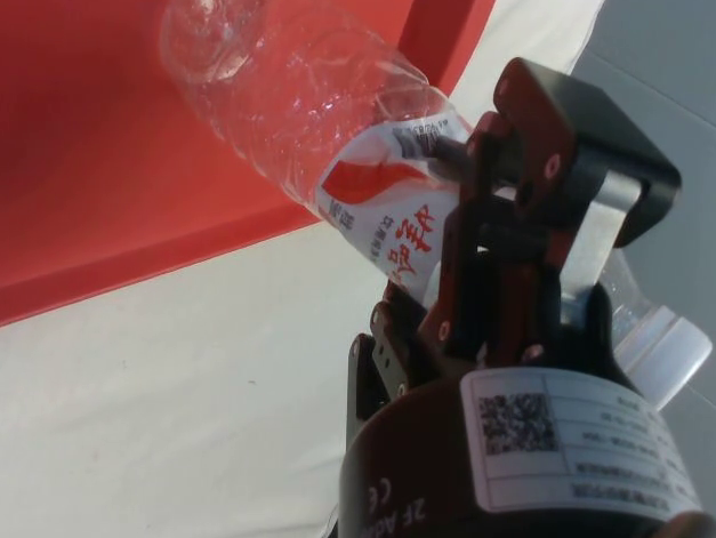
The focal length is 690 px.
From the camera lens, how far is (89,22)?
25.5 cm

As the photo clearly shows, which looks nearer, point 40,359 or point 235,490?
point 40,359

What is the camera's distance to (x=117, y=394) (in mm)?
419

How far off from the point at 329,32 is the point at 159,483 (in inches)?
16.01

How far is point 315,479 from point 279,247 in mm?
457

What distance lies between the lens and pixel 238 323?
1.540ft

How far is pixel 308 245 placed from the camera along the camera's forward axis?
471mm

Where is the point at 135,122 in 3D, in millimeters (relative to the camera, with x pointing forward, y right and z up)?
(298, -95, 62)

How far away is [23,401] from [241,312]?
14.4cm

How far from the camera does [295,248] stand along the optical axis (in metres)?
0.461

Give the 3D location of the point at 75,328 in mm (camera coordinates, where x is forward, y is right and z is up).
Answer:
(356, -144, -30)

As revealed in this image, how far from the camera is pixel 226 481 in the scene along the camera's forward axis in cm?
62.8

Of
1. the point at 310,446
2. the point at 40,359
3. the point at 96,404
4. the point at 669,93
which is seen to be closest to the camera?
the point at 40,359

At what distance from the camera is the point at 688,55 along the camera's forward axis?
0.885 metres

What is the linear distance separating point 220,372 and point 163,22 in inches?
10.98

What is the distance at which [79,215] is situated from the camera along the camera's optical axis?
30.9 cm

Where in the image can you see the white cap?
(665, 351)

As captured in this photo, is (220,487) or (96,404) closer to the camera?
(96,404)
